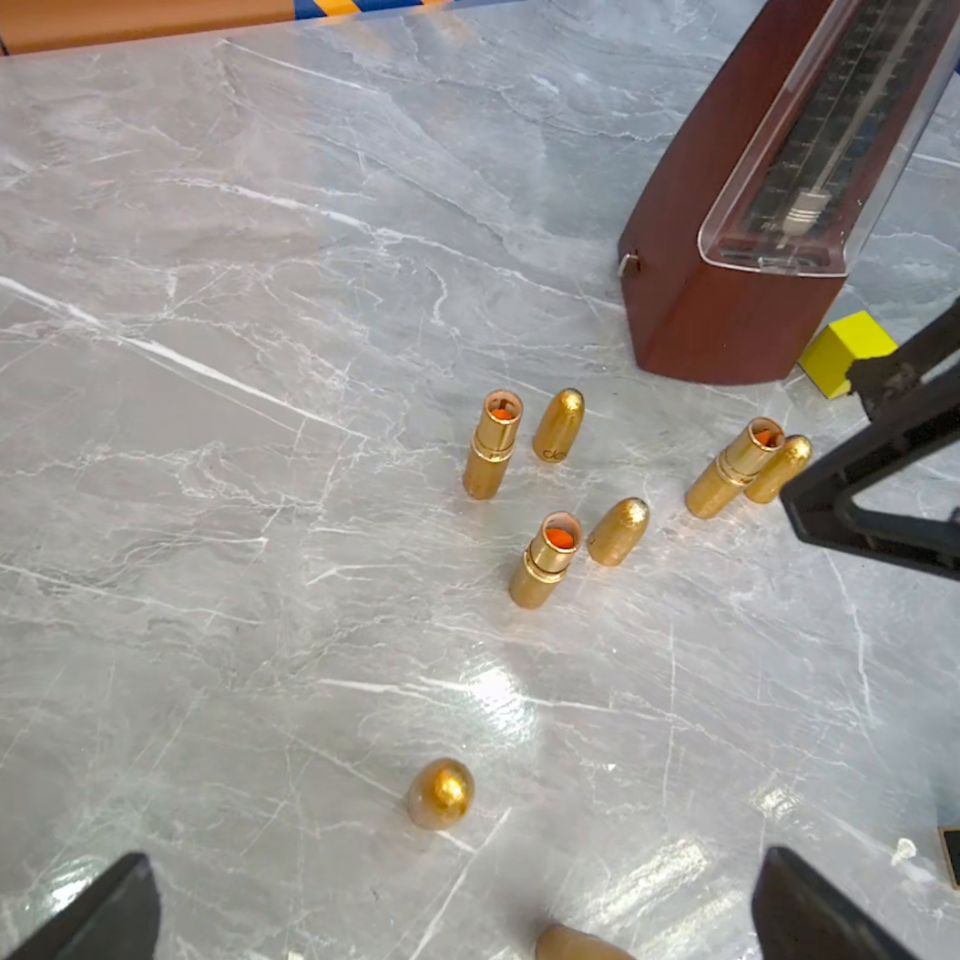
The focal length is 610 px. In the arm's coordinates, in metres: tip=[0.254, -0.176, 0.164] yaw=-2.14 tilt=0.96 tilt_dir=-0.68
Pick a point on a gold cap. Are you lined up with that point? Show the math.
Gold cap: at (622, 525)
Spot straight below the gripper: (403, 877)
Error right in the image: about 0.089 m
Error up in the image: about 0.127 m
Image right, in the arm's axes = (cos(yaw), sin(yaw)) = (cos(-2.14), sin(-2.14)) = (-0.539, -0.842)
Image up, in the arm's axes = (-sin(yaw), cos(yaw)) = (0.842, -0.539)
Move = error right * image right + error up * image up = 0.089 * (-0.539, -0.842) + 0.127 * (0.842, -0.539) = (0.059, -0.143) m
New position = tip + move = (0.254, -0.176) + (0.059, -0.143) = (0.313, -0.319) m
Length of the move = sqrt(0.059^2 + (-0.143)^2) = 0.155 m
Lined up (within 0.02 m)? 0.155 >= 0.02, so no
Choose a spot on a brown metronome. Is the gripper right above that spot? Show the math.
Brown metronome: at (786, 157)
Spot straight below the gripper: (403, 877)
Error right in the image: about 0.149 m
Error up in the image: about 0.258 m
Image right, in the arm's axes = (cos(yaw), sin(yaw)) = (cos(-2.14), sin(-2.14)) = (-0.539, -0.842)
Image up, in the arm's axes = (-sin(yaw), cos(yaw)) = (0.842, -0.539)
Move = error right * image right + error up * image up = 0.149 * (-0.539, -0.842) + 0.258 * (0.842, -0.539) = (0.137, -0.265) m
New position = tip + move = (0.254, -0.176) + (0.137, -0.265) = (0.391, -0.441) m
Length of the move = sqrt(0.137^2 + (-0.265)^2) = 0.298 m
Lined up (within 0.02 m)? 0.298 >= 0.02, so no
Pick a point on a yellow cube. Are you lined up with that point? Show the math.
Yellow cube: at (853, 339)
Spot straight below the gripper: (403, 877)
Error right in the image: about 0.236 m
Error up in the image: about 0.244 m
Image right, in the arm's axes = (cos(yaw), sin(yaw)) = (cos(-2.14), sin(-2.14)) = (-0.539, -0.842)
Image up, in the arm's axes = (-sin(yaw), cos(yaw)) = (0.842, -0.539)
Move = error right * image right + error up * image up = 0.236 * (-0.539, -0.842) + 0.244 * (0.842, -0.539) = (0.078, -0.330) m
New position = tip + move = (0.254, -0.176) + (0.078, -0.330) = (0.332, -0.506) m
Length of the move = sqrt(0.078^2 + (-0.330)^2) = 0.339 m
Lined up (within 0.02 m)? 0.339 >= 0.02, so no
